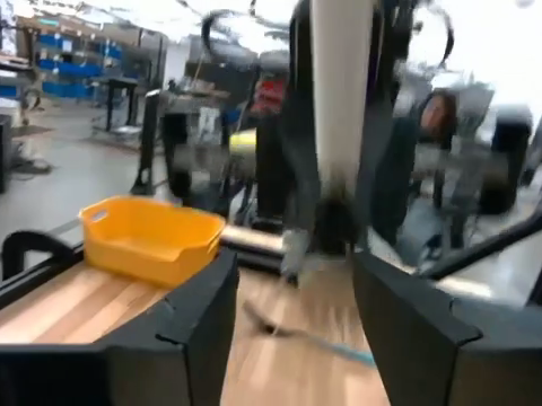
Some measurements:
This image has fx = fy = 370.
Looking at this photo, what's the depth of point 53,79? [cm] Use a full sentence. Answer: In camera coordinates, point 53,79 has a depth of 532.3 centimeters.
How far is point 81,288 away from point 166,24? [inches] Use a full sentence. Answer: Measured point to point, point 81,288 and point 166,24 are 218.1 inches apart.
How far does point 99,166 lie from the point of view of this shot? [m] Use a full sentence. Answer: The z-distance from the camera to point 99,166 is 4.328 meters.
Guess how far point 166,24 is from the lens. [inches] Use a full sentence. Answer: From the viewpoint of this photo, point 166,24 is 204.4 inches away.
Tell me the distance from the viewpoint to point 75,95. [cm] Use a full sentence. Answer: In camera coordinates, point 75,95 has a depth of 551.0 centimeters.
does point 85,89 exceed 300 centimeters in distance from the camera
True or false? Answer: true
